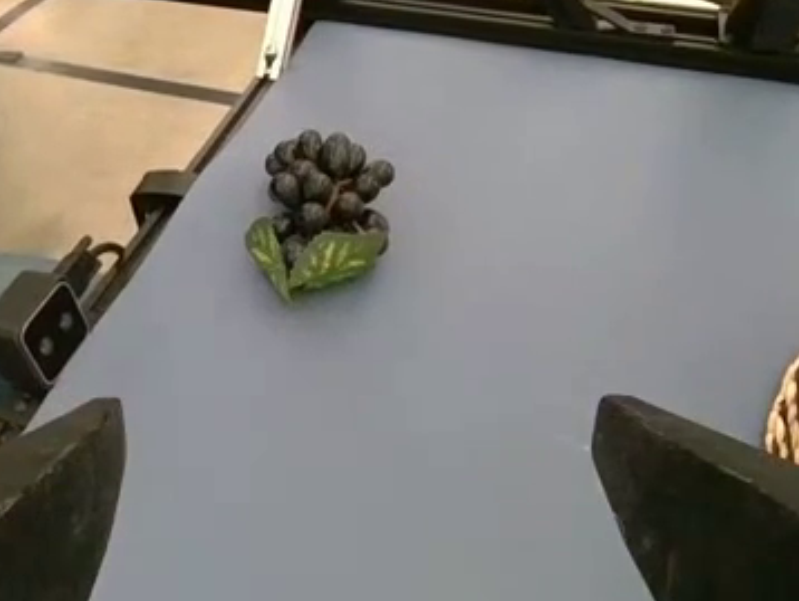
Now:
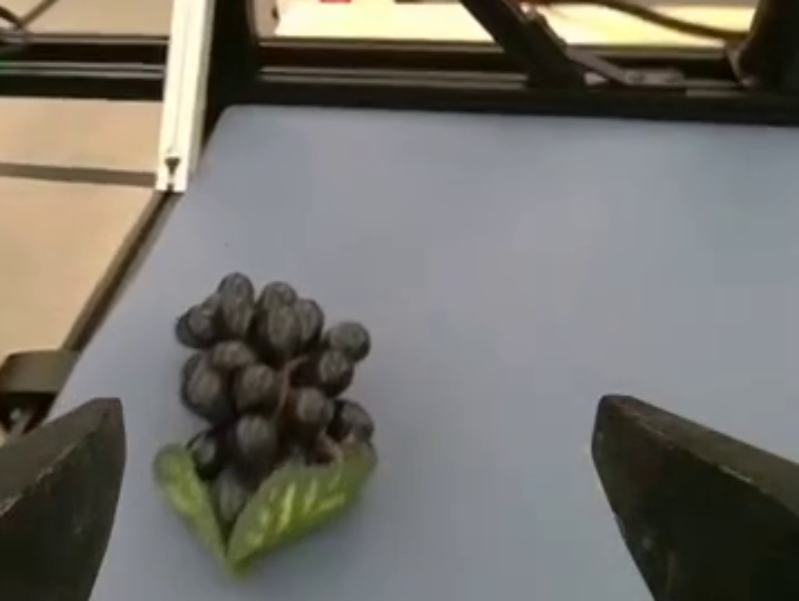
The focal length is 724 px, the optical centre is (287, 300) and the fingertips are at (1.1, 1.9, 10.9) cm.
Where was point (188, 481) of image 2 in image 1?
[269, 241]
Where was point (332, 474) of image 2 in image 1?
[358, 242]
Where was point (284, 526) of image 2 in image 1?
[325, 270]
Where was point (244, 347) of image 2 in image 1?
[313, 165]
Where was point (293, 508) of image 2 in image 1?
[332, 257]
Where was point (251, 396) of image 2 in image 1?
[314, 191]
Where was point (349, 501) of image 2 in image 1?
[368, 266]
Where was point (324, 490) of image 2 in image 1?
[352, 251]
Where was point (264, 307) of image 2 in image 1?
[328, 143]
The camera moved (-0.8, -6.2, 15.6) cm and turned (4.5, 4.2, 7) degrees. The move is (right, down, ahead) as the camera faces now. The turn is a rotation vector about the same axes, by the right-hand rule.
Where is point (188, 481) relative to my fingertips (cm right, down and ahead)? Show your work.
In image 1: (269, 241)
Lens distortion: small
Corrected for the turn = (269, 241) rotated by (-4.5, -4.2, -7) degrees = (212, 304)
Parallax in y = 304 - 481 = -177 px
Pixels from centre = 304 - 300 = 4 px
Depth = (focal length × move down - pixels from centre × move ahead) / parallax = (724 × (-6.2) - 4 × 15.6) / (-177) = (-4488.8 - 62.4) / (-177) = -4551.2 / (-177) = 25.7 cm
Right of the camera = (x - centre x) × depth / focal length = (188 - 287) × 25.7 / 724 = -3.5 cm
Down from the camera = (y - centre y) × depth / focal length = (481 - 300) × 25.7 / 724 = 6.4 cm
From the fingertips = (right, down, depth) - fingertips = (-3.5, 6.4, 25.7) - (1.1, 1.9, 10.9) = (-4.6, 4.5, 14.8) cm
Between the fingers? no
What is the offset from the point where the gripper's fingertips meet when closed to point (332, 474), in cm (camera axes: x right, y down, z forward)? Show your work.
In image 1: (358, 242)
Lens distortion: small
Corrected for the turn = (358, 242) rotated by (-4.5, -4.2, -7) degrees = (301, 294)
Parallax in y = 294 - 474 = -180 px
Pixels from centre = 294 - 300 = -6 px
Depth = (focal length × move down - pixels from centre × move ahead) / parallax = (724 × (-6.2) - (-6) × 15.6) / (-180) = (-4488.8 - (-93.6)) / (-180) = -4395.2 / (-180) = 24.4 cm
Right of the camera = (x - centre x) × depth / focal length = (332 - 287) × 24.4 / 724 = 1.5 cm
Down from the camera = (y - centre y) × depth / focal length = (474 - 300) × 24.4 / 724 = 5.9 cm
From the fingertips = (right, down, depth) - fingertips = (1.5, 5.9, 24.4) - (1.1, 1.9, 10.9) = (0.4, 4.0, 13.5) cm
Between the fingers? no
